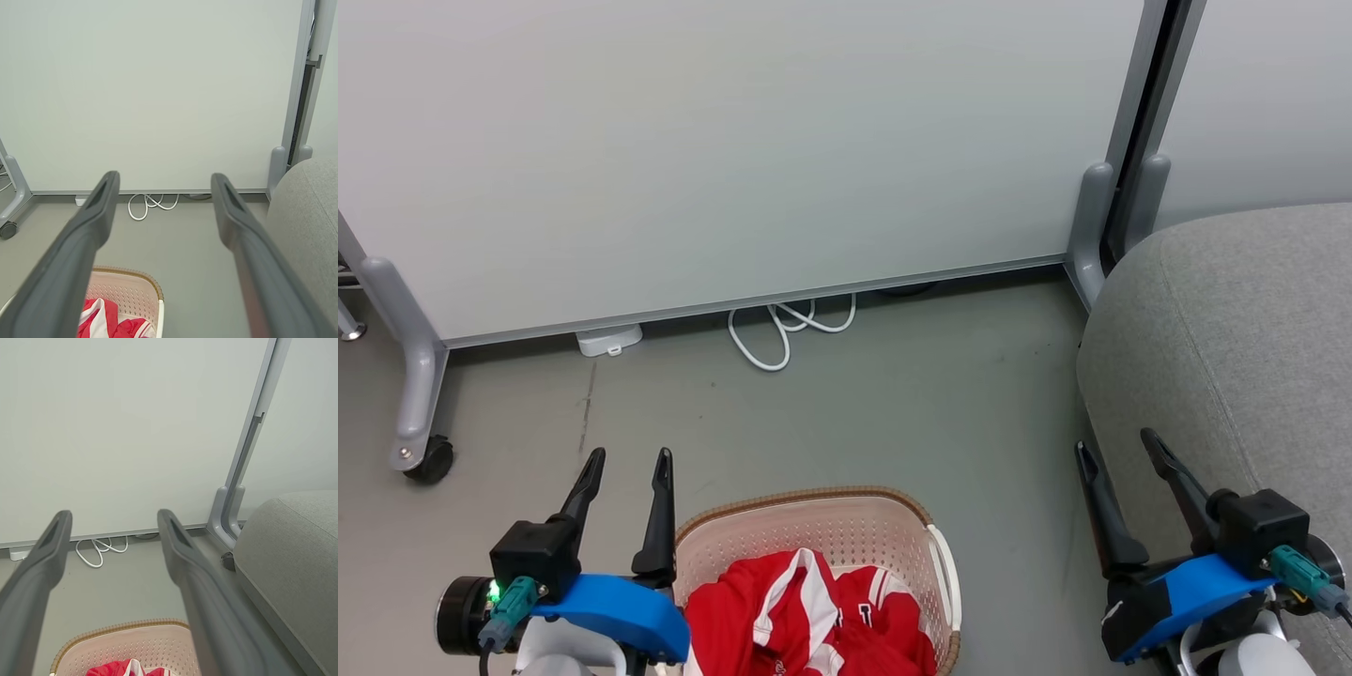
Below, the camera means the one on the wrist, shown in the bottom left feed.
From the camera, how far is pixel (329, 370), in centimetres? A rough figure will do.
Approximately 80cm.
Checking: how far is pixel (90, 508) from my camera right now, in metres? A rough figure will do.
Approximately 0.71m.
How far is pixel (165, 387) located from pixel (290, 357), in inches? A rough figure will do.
Approximately 16in.
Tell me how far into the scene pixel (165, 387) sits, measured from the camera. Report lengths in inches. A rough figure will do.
Approximately 25in.
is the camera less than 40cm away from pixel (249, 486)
No.
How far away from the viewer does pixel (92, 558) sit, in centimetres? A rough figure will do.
Approximately 78cm.
